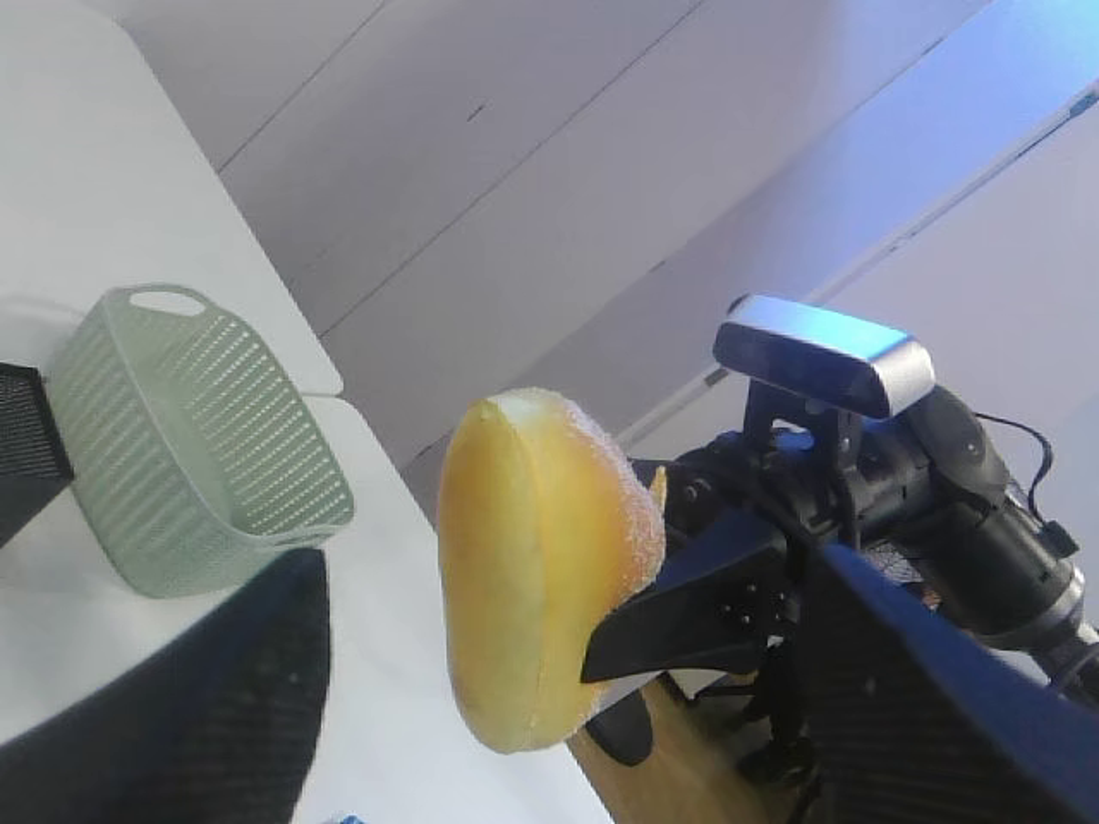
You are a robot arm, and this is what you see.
**Question:** I'm wondering whether the bread is less wide than 30 mm.
**Answer:** no

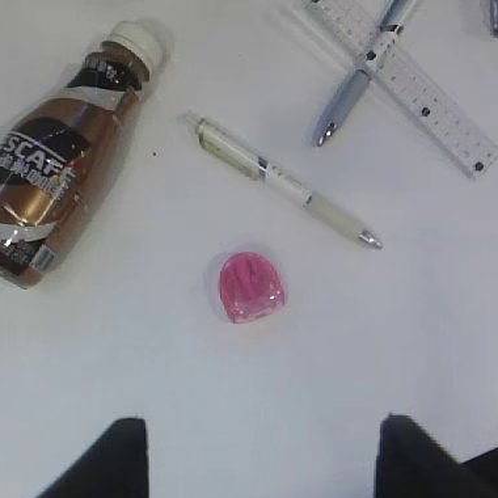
**Question:** I'm wondering whether the pink translucent pencil sharpener is less wide than 60 mm.
**Answer:** yes

